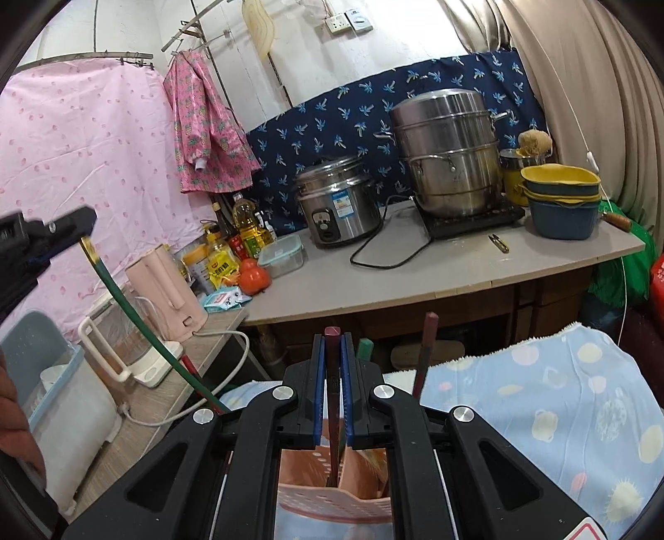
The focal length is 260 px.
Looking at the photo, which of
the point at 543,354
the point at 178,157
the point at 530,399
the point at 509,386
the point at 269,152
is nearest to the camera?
the point at 530,399

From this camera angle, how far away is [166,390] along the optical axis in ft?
1.35

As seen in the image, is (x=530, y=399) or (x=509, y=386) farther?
(x=509, y=386)

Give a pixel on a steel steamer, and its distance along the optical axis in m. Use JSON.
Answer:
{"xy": [448, 154], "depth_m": 0.500}

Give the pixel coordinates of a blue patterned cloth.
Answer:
(540, 416)

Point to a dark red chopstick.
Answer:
[332, 407]

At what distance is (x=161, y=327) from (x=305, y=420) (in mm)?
642

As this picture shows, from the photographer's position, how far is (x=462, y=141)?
0.48m

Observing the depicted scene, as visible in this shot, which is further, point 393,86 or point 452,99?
point 393,86

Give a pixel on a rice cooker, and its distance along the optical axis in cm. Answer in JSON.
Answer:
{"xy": [338, 204], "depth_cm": 72.9}

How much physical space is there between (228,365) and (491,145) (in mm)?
884

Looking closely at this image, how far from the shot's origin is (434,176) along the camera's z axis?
1.818ft

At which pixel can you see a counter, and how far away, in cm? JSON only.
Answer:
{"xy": [415, 274], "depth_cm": 53.4}

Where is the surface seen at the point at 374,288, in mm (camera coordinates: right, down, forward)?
(87, 21, 545)

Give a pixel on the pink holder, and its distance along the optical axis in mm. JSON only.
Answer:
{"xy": [332, 494], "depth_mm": 133}

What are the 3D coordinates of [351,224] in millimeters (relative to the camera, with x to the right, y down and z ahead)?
(52, -163, 762)

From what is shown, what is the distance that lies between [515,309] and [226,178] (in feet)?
3.83

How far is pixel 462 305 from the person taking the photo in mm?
582

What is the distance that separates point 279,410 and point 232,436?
0.02 meters

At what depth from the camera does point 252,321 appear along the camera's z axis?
610 millimetres

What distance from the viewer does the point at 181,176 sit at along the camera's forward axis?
0.80 meters

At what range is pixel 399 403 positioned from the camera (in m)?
0.07

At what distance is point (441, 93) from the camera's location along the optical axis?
17.30 inches
